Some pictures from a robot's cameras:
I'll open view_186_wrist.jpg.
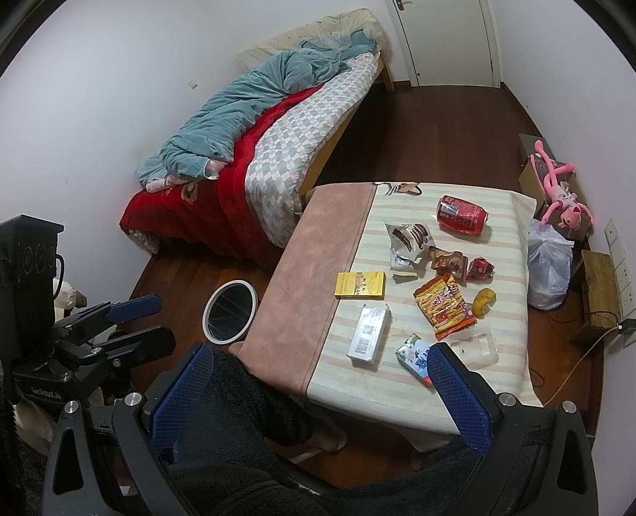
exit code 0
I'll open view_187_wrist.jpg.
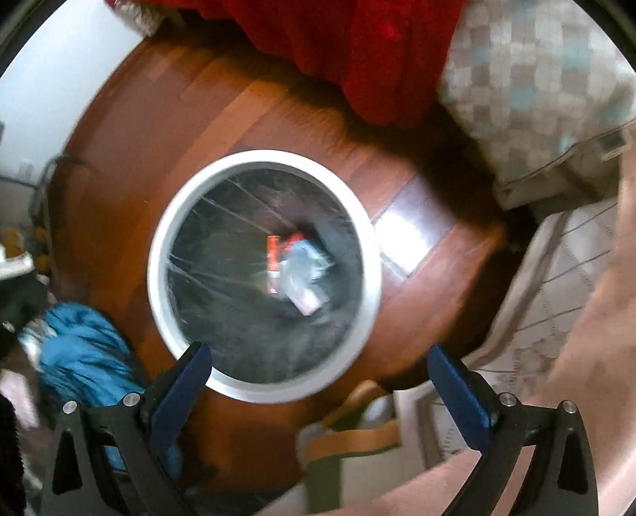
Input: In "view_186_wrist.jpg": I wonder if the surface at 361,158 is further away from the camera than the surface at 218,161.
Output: yep
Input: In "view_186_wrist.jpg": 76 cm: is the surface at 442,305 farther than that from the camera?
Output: nope
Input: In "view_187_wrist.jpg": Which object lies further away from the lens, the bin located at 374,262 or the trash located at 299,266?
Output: That would be the trash.
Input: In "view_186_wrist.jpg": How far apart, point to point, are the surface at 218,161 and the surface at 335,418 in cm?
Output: The distance is about 108.6 cm.
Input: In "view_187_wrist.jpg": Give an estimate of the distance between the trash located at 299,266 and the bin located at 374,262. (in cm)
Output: It's about 25.7 cm.
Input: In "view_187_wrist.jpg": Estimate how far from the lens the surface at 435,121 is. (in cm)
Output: Around 47.2 cm.
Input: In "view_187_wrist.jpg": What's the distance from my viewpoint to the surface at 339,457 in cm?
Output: Roughly 23.7 cm from the viewpoint.
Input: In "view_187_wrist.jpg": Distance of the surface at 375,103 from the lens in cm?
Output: It's about 37.1 cm away.
